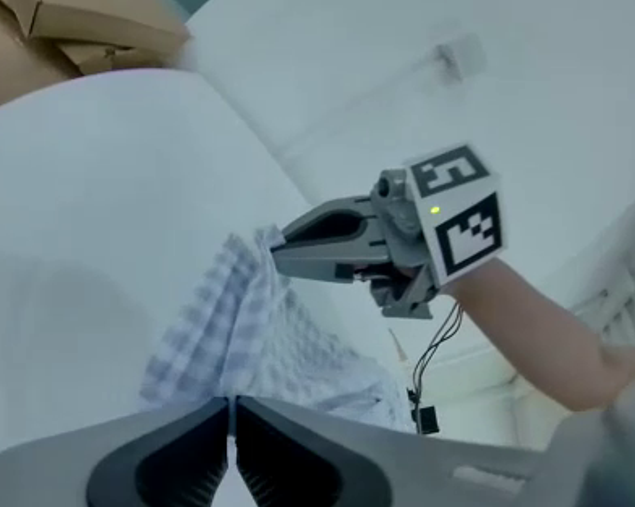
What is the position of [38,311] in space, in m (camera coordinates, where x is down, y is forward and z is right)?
(0.026, 0.065, -0.131)

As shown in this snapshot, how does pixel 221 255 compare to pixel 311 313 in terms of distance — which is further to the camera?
pixel 311 313

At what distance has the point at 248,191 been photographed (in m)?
0.34

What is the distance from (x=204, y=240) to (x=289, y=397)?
0.18m

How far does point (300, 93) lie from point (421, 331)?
140.0 centimetres

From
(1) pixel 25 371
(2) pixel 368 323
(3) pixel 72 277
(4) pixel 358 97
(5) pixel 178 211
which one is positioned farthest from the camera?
(2) pixel 368 323

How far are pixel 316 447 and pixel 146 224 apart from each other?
0.18 meters

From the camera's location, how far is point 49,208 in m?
0.09

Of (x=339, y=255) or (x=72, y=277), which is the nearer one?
(x=72, y=277)

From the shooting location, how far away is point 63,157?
0.10m

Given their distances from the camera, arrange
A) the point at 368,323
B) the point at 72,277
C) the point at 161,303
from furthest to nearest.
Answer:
1. the point at 368,323
2. the point at 161,303
3. the point at 72,277

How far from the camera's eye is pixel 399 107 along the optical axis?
55.5 centimetres

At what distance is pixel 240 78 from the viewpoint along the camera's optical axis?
448mm

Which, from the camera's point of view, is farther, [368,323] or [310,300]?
[368,323]

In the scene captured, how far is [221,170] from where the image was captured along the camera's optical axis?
11.67 inches

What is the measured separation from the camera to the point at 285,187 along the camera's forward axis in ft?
1.72

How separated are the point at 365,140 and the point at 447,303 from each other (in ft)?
3.24

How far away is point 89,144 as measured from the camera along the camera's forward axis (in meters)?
0.13

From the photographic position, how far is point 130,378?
3.83 inches

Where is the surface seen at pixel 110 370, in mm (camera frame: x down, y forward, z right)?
(63, 89, -106)

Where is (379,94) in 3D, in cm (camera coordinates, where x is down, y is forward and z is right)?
(-35.2, 53.0, 15.7)

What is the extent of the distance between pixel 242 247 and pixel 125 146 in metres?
0.15

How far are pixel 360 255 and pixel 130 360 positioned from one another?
0.18 m
